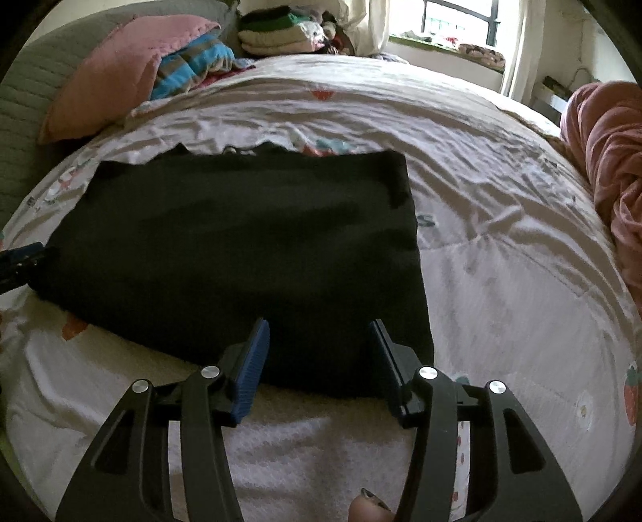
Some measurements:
depth margin pixel (486, 347) over pixel (392, 441): 31 millimeters
pixel (265, 259) depth value: 150 millimeters
pixel (283, 389) depth estimate: 117 millimeters
pixel (223, 68) depth from viewpoint: 655 millimeters
distance between pixel (411, 160) and pixel (486, 347): 224 millimeters
pixel (411, 160) depth from viewpoint: 264 millimeters
Euclidean pixel (450, 82)–pixel (223, 68): 1043 millimeters
pixel (450, 82) depth (from camera): 844 millimeters
